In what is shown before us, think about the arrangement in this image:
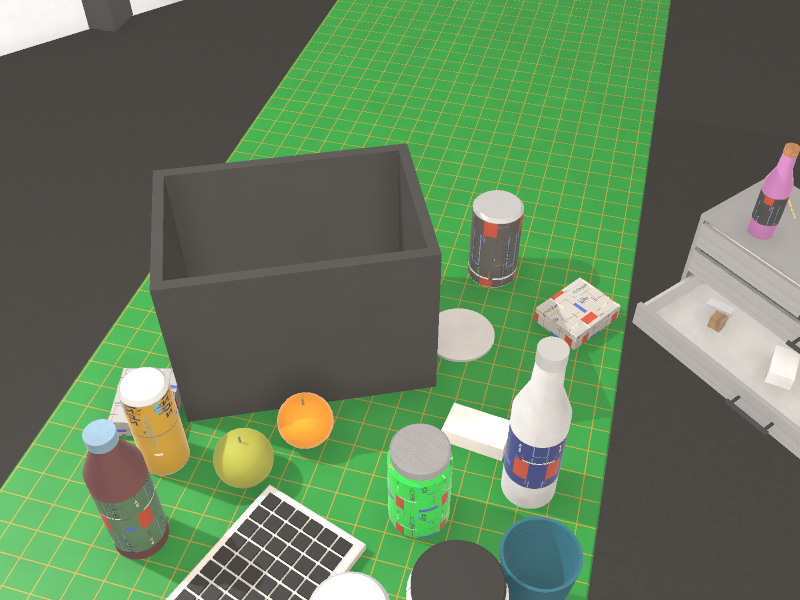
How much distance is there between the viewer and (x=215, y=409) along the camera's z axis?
1.034 meters

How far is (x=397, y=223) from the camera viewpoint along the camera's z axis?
1129mm

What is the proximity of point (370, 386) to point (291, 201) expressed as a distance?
245 millimetres

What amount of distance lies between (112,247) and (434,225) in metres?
1.564

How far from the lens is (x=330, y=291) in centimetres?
93.0

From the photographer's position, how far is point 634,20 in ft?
5.603

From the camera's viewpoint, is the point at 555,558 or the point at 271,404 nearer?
the point at 555,558

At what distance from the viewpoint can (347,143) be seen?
1429 mm

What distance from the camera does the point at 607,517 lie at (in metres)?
1.949

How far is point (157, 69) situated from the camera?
3.252m

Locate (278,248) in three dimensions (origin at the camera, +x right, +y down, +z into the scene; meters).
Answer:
(-0.155, -0.066, 1.123)

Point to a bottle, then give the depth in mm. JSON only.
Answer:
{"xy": [538, 429], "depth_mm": 859}

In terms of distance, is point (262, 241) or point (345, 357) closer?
point (345, 357)

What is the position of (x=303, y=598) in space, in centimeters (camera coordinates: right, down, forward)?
(-9.6, 29.6, 87.4)

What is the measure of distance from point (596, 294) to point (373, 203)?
316 millimetres

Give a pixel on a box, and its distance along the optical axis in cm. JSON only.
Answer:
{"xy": [477, 431], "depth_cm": 100.2}

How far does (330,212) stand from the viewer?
1.096m

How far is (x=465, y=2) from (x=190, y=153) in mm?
1401

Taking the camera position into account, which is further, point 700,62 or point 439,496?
point 700,62
